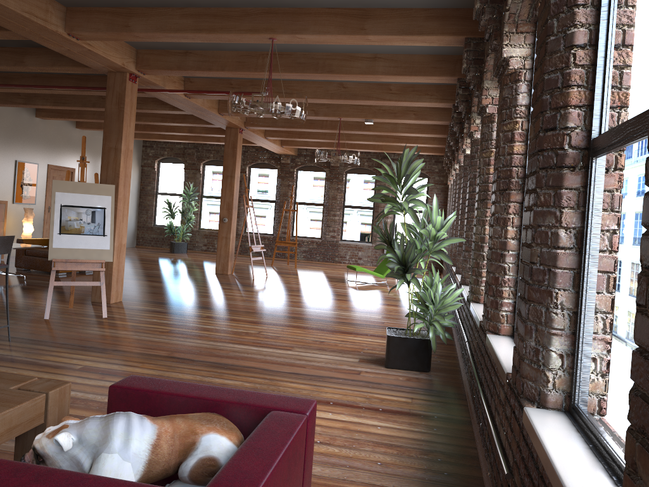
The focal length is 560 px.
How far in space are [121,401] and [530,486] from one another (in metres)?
1.62

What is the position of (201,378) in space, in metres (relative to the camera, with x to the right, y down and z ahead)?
(-0.98, 1.29, 4.49)

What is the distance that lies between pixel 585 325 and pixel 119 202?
659cm

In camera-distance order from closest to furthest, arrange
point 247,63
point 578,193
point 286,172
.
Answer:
point 578,193
point 247,63
point 286,172

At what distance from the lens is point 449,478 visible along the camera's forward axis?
3.04m

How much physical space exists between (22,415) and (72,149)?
13.2 metres

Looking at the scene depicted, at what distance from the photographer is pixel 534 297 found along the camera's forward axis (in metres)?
2.26

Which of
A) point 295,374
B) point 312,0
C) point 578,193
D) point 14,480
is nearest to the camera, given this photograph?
point 14,480

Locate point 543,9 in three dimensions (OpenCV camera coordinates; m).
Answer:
(0.95, -0.90, 2.42)

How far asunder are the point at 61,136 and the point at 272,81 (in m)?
7.51

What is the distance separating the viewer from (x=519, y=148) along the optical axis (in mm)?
3588

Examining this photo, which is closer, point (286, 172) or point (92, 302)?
point (92, 302)

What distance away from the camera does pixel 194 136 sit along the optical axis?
15.1 metres

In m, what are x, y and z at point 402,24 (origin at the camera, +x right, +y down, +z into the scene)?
(0.73, -1.83, 5.31)

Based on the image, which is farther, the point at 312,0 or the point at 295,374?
the point at 312,0

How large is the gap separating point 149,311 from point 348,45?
13.5 feet

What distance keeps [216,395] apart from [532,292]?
1360 mm

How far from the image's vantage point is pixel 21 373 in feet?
14.1

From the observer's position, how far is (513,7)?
11.5 ft

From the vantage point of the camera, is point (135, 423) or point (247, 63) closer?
point (135, 423)

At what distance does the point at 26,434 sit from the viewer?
2365mm

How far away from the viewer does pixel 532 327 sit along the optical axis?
2263mm

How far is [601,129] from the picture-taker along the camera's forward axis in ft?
6.85
